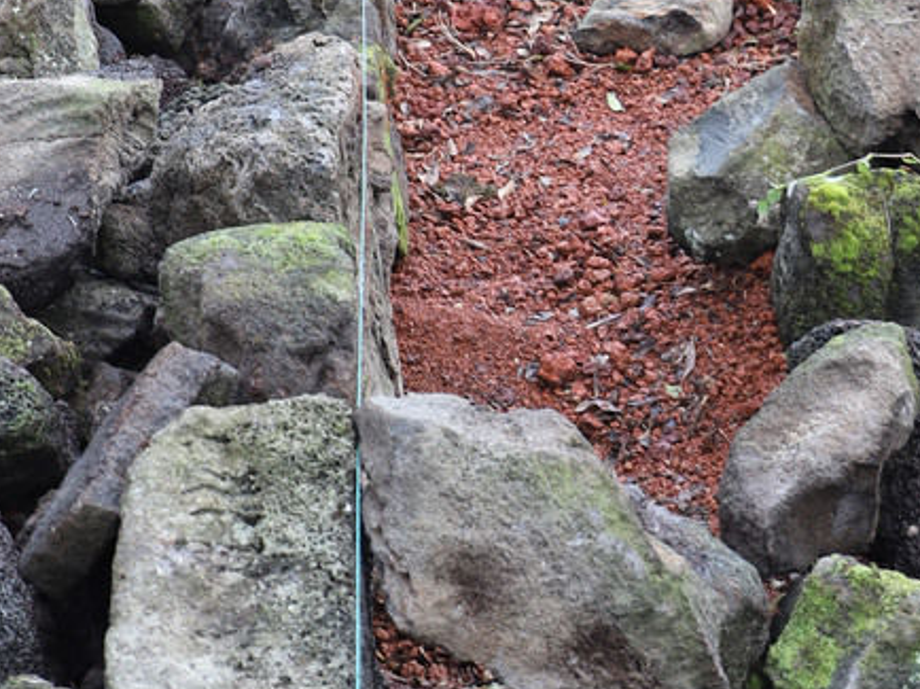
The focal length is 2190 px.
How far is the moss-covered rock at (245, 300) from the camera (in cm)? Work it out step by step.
Opposite edges: (157, 314), (357, 314)
True size ≈ 27.4 cm
Apparent size = 357 − 157 = 200 px
Distance from the camera = focal length × true size ÷ apparent size = 2190 × 27.4 ÷ 200 = 300.0 cm
